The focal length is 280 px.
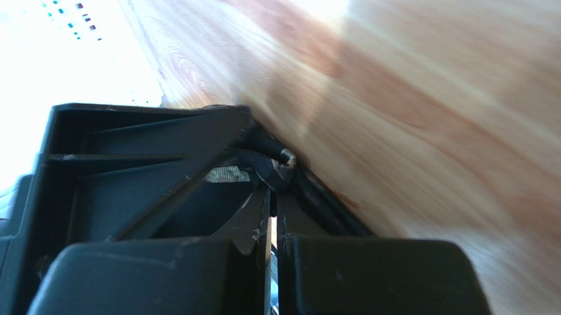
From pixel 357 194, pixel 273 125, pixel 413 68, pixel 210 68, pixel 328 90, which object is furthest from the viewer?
pixel 210 68

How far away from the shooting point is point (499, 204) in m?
0.065

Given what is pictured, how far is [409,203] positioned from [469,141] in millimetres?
34

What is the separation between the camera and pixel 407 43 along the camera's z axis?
6.3 cm

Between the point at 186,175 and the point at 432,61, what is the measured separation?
9.3 centimetres

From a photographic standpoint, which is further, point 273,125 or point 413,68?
point 273,125

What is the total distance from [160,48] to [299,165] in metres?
0.191

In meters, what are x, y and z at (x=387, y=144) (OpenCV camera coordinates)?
(0.033, -0.004, 0.085)

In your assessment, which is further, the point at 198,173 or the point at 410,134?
the point at 198,173

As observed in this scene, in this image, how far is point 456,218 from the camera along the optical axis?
0.078 meters

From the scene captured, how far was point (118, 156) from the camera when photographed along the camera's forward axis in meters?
0.114

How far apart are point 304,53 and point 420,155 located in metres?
0.048

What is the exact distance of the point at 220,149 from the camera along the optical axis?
0.121 meters

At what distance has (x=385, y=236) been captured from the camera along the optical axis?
117 mm

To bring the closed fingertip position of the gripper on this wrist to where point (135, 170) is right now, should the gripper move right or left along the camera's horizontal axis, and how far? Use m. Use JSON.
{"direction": "left", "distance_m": 0.058}

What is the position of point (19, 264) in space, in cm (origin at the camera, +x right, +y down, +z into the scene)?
(-7.8, 3.3, 8.5)

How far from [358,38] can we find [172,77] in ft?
0.803

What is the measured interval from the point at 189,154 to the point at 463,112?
0.098 meters

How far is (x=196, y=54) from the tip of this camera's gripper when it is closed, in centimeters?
10.4

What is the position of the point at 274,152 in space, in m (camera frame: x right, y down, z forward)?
(-0.001, -0.002, 0.140)

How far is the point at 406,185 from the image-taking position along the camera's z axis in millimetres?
88

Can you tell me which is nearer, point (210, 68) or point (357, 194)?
point (357, 194)

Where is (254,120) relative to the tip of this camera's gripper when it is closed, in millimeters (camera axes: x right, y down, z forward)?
(-12, -37, 8)

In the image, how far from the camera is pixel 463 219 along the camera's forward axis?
0.076 m

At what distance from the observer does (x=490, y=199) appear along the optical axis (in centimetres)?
6.7

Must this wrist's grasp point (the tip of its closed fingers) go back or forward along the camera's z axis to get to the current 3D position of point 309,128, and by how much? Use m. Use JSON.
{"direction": "back", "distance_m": 0.032}

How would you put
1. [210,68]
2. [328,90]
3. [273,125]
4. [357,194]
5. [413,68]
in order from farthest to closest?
1. [210,68]
2. [273,125]
3. [357,194]
4. [328,90]
5. [413,68]
